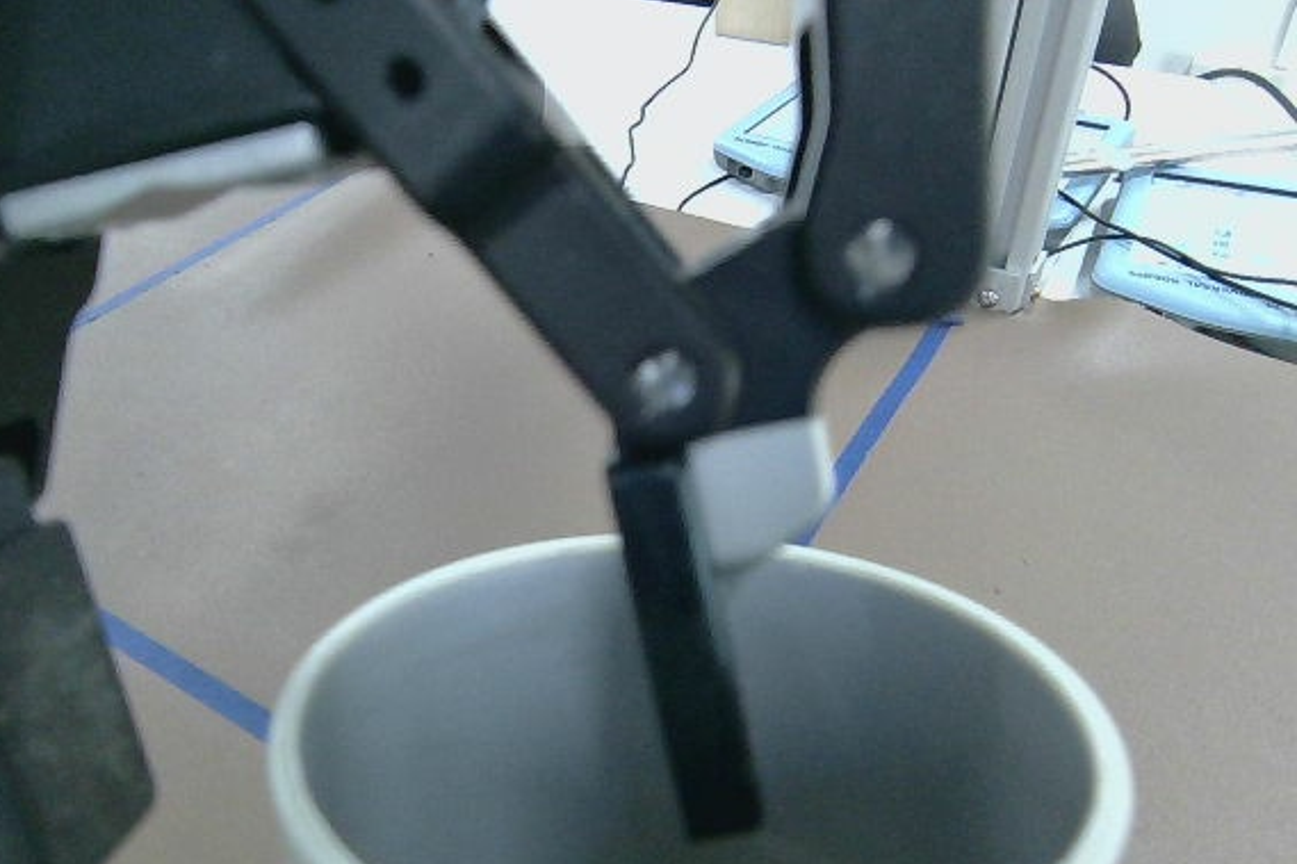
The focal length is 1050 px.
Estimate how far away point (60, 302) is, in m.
0.114
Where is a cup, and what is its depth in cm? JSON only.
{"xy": [468, 771], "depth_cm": 14.5}
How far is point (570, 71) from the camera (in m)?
1.144
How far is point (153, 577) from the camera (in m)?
0.413
